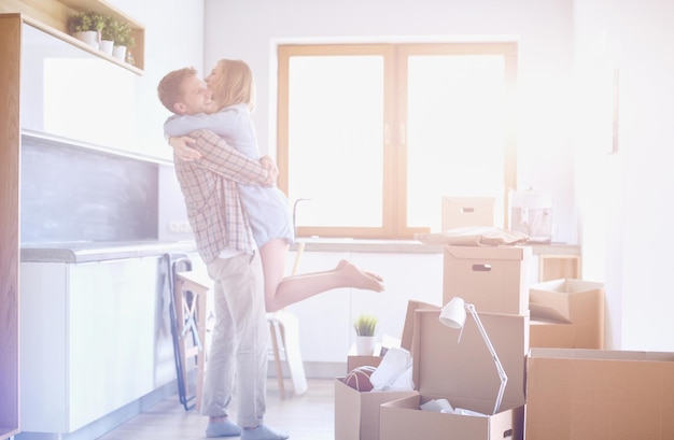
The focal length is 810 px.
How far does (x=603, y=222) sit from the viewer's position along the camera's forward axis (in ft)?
14.2

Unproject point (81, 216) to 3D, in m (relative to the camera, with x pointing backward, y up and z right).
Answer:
(-4.20, 0.02, -1.33)

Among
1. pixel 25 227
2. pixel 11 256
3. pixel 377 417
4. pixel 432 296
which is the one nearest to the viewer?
pixel 377 417

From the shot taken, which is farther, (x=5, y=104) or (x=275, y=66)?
(x=275, y=66)

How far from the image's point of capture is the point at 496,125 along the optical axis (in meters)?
5.40

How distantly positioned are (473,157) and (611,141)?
5.71 ft

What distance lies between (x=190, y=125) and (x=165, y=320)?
1171mm

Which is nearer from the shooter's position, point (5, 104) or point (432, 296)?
point (5, 104)

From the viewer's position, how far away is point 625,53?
11.0 feet

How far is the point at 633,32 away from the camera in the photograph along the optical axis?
3.35 metres

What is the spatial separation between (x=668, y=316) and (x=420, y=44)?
2.77m

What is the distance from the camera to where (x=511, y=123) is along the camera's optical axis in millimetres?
5348

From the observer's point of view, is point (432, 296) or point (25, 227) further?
point (432, 296)

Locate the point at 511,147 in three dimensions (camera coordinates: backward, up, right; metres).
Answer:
(-5.36, 0.48, 1.16)

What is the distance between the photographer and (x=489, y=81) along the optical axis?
5398 millimetres

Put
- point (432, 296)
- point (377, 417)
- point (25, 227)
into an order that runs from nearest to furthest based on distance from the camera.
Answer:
point (377, 417) → point (25, 227) → point (432, 296)

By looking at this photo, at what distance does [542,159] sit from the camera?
5.15 meters

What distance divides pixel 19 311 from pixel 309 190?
2708mm

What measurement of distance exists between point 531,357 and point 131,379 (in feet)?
7.51

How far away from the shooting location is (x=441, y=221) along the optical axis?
4.32 metres

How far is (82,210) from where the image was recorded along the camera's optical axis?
4215mm

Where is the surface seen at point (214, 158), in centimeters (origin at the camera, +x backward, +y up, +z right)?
(-334, 25, -50)

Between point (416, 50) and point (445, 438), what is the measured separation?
3.90 metres
